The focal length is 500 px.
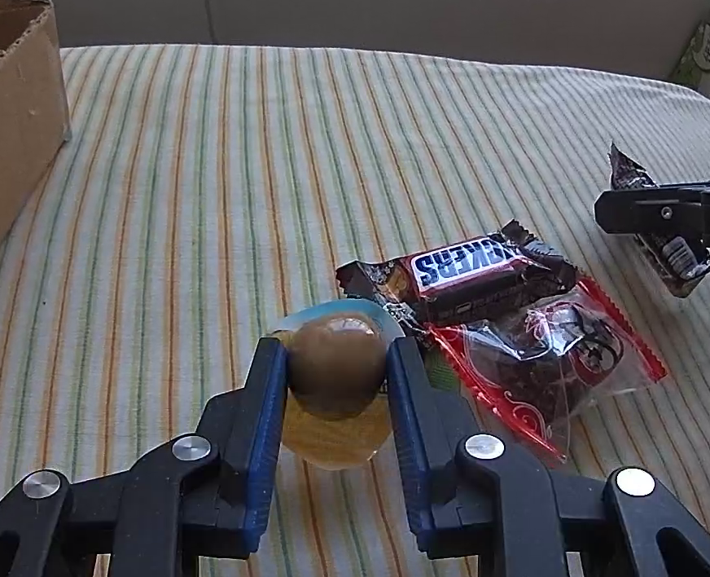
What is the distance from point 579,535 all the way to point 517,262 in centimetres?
11.0

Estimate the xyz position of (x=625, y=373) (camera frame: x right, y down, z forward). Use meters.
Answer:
(0.091, 0.031, 0.151)

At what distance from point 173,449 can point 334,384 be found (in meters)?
0.043

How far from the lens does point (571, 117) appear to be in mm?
276

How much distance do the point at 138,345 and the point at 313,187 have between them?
9.4cm

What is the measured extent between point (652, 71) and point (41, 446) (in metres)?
1.037

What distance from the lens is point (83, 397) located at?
129mm

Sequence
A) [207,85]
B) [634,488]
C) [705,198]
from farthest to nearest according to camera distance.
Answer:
[207,85], [705,198], [634,488]

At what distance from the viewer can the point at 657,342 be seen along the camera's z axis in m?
0.185

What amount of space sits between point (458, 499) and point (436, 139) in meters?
0.191

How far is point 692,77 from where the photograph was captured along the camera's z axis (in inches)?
29.52

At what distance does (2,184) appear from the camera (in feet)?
0.454

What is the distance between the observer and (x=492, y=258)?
0.165 metres

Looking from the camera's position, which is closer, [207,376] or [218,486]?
[218,486]

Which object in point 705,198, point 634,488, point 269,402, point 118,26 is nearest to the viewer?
point 634,488

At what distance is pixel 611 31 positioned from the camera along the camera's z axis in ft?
2.235

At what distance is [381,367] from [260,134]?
0.136 metres

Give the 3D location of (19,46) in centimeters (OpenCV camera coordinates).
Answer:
(-11.1, -7.6, 12.3)

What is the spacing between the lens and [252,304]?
6.34 inches

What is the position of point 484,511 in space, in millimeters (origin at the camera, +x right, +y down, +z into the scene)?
(20, 35, 71)

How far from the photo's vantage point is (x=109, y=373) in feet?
0.445

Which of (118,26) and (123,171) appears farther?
(118,26)

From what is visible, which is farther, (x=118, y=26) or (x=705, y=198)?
(x=118, y=26)
